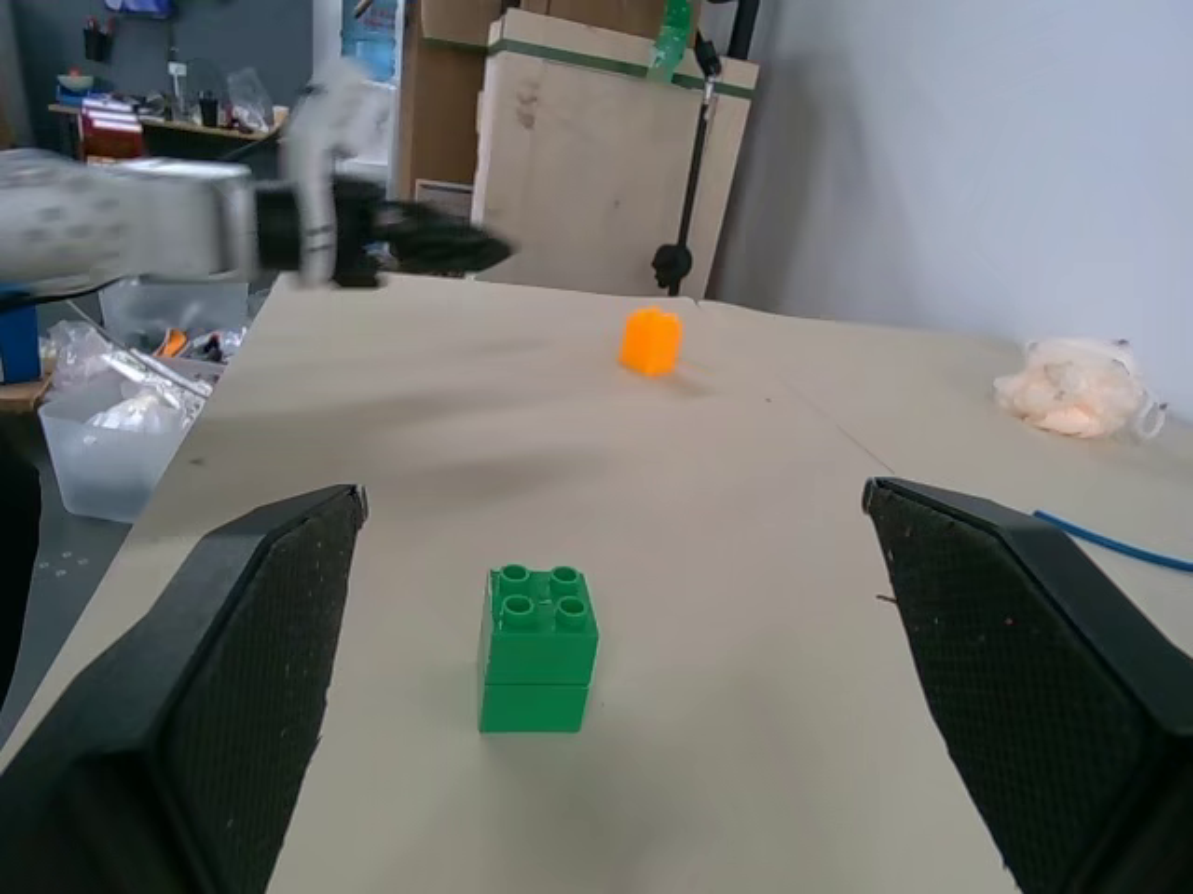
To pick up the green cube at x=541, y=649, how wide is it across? About 3.4 cm
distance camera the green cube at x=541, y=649 About 21.3 cm
